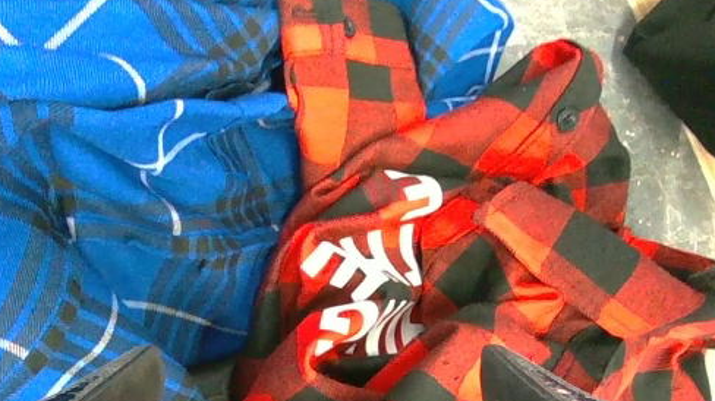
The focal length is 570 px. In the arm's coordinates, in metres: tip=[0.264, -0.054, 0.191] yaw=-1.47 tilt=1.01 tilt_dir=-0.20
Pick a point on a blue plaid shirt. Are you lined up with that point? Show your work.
Blue plaid shirt: at (75, 150)
Going straight down, the gripper lands at: (187, 338)
Error right in the picture: about -0.057 m
Error up in the picture: about 0.072 m
Picture right, in the arm's axes = (cos(yaw), sin(yaw)) = (cos(-1.47), sin(-1.47)) = (0.101, -0.995)
Picture up, in the arm's axes = (-sin(yaw), cos(yaw)) = (0.995, 0.101)
Move = error right * picture right + error up * picture up = -0.057 * (0.101, -0.995) + 0.072 * (0.995, 0.101) = (0.066, 0.064) m
New position = tip + move = (0.264, -0.054) + (0.066, 0.064) = (0.330, 0.010) m
Distance to move = sqrt(0.066^2 + 0.064^2) = 0.092 m
Lined up (within 0.02 m)? 0.092 >= 0.02, so no
